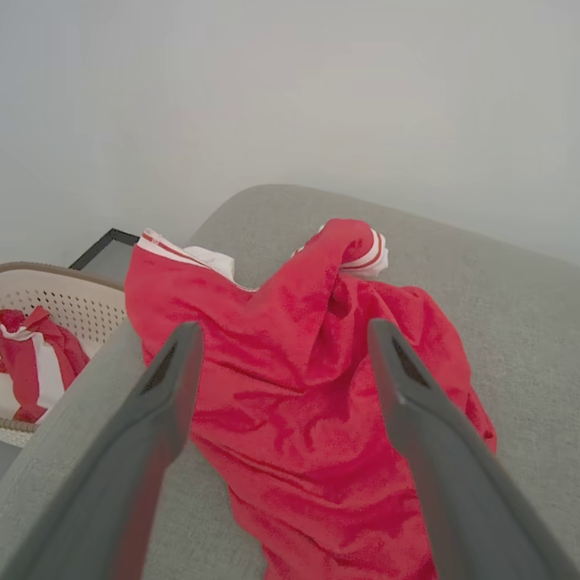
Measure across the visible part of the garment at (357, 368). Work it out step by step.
Physical size ≈ 19.3 cm
Edge pixels: (203, 453), (447, 319)
Size in the image = √((447 − 203)² + (453 − 319)²) = 278 px
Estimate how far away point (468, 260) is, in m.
0.430
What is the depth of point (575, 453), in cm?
28.3
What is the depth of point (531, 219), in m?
0.594
